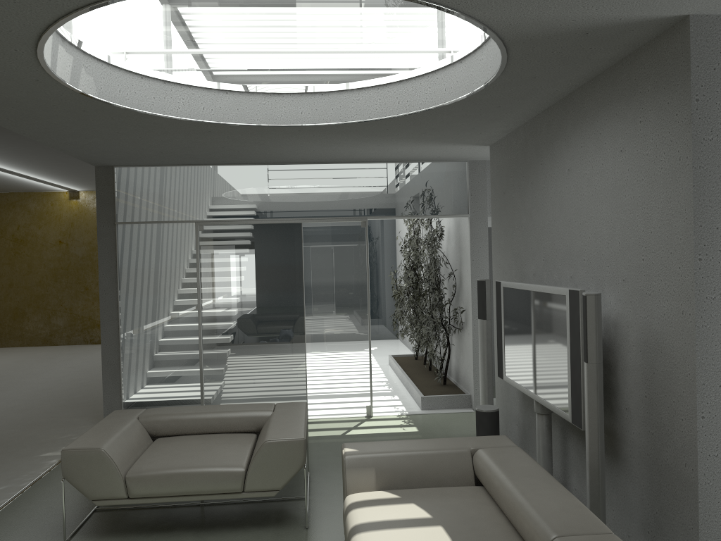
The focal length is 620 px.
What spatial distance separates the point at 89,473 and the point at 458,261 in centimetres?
469

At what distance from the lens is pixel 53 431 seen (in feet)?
20.9

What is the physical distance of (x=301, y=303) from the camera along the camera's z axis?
258 inches

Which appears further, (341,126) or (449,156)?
(449,156)

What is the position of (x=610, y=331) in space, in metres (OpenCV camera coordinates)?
(1.43, 0.35, 3.56)

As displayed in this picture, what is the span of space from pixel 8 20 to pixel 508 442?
3.27 m

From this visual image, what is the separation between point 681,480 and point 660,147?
157 centimetres

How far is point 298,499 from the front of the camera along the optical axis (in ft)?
14.4

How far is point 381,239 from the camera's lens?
12.8m

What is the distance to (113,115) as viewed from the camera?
168 inches

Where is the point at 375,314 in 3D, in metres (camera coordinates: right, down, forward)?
(0.31, 0.90, 12.81)

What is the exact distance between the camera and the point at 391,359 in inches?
371

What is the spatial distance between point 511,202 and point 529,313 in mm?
1353

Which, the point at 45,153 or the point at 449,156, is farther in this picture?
the point at 45,153

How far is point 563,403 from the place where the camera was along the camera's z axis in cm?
369

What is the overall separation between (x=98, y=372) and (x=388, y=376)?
15.2 feet

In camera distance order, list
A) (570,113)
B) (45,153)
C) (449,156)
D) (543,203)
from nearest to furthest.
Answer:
(570,113) → (543,203) → (449,156) → (45,153)

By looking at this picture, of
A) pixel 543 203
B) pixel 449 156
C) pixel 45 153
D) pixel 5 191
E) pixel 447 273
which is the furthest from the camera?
pixel 5 191

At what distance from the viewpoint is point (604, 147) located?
357 cm

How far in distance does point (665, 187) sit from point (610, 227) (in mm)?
575

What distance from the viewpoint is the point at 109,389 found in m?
6.47

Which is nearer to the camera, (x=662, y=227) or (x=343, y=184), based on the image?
(x=662, y=227)

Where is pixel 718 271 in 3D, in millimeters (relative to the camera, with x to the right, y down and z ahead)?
(1584, 5, 2762)
